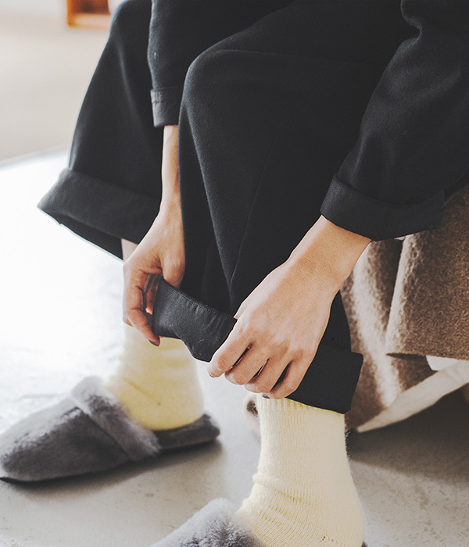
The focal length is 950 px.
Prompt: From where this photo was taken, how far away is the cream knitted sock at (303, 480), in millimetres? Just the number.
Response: 1060

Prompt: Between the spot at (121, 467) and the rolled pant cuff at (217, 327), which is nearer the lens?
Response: rolled pant cuff at (217, 327)

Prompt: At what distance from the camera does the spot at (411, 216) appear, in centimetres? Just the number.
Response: 96

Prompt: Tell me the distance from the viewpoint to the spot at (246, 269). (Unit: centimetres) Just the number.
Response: 99

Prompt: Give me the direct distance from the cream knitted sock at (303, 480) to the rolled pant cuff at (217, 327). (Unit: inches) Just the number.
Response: 8

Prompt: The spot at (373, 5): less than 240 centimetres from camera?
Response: yes

